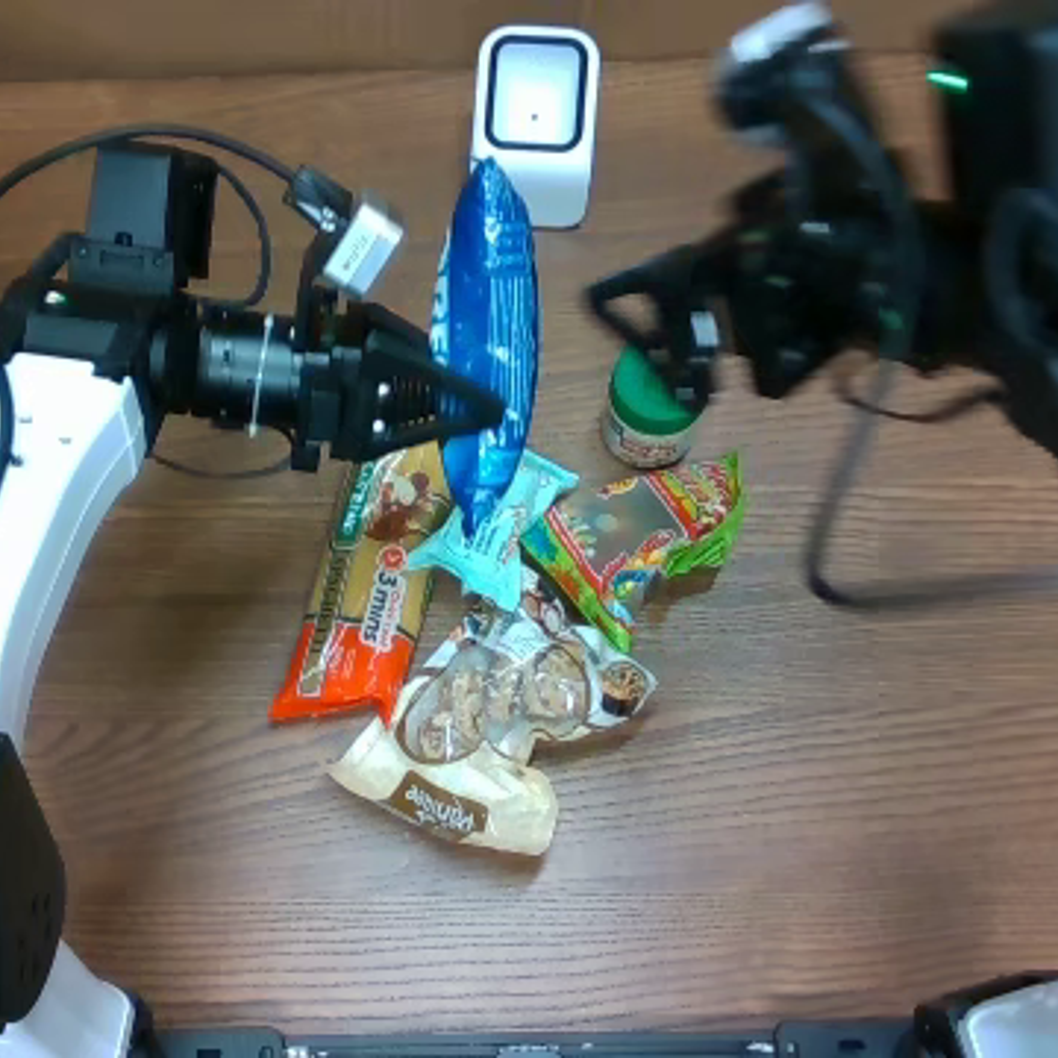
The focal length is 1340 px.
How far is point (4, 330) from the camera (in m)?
0.565
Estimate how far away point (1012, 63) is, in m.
0.420
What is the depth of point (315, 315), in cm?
66.2
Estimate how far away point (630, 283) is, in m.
0.543
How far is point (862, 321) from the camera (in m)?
0.507
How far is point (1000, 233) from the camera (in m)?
0.465
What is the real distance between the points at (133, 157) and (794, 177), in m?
0.300
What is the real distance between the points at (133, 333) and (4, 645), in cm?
15.6
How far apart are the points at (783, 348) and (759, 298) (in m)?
0.026
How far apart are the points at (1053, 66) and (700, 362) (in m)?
0.170
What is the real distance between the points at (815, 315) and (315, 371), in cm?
22.6
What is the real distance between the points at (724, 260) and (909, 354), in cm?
7.8
